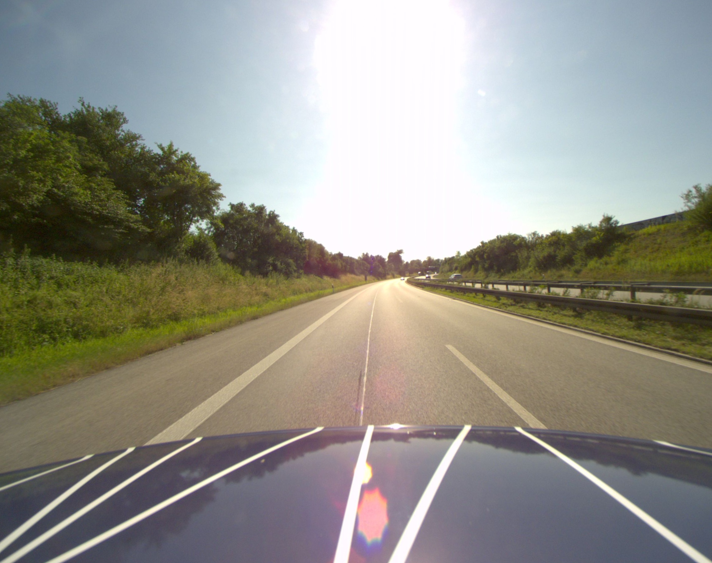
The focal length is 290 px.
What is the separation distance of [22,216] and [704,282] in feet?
123

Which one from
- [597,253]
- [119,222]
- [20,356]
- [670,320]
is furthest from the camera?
[597,253]

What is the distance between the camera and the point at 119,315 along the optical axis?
1040cm

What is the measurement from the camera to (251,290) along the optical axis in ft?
67.0

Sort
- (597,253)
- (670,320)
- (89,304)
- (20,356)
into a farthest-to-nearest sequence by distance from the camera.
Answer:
(597,253) > (89,304) > (20,356) > (670,320)

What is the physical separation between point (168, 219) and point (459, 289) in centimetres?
2384

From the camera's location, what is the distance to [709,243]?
2114cm

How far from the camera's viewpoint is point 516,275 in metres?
46.8

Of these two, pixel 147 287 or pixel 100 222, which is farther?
pixel 100 222

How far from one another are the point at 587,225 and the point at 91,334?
47.8 metres

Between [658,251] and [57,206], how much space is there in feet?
137

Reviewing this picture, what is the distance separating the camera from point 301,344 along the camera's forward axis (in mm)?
7506

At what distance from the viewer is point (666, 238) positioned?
25.7 metres

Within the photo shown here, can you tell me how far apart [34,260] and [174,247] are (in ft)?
29.8

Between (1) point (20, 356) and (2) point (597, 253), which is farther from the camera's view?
(2) point (597, 253)

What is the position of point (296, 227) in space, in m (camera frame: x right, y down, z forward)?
(-8.54, -7.83, 42.60)

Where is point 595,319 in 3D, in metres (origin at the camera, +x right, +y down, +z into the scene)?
(6.86, 1.10, 7.83)

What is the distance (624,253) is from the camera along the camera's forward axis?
2865cm

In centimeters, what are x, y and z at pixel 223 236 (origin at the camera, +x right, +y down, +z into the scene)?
(-1386, -473, 3099)

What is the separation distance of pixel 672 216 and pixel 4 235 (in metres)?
48.5

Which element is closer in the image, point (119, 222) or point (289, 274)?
point (119, 222)

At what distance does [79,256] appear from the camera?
14.4m

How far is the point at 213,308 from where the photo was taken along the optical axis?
15.0 m
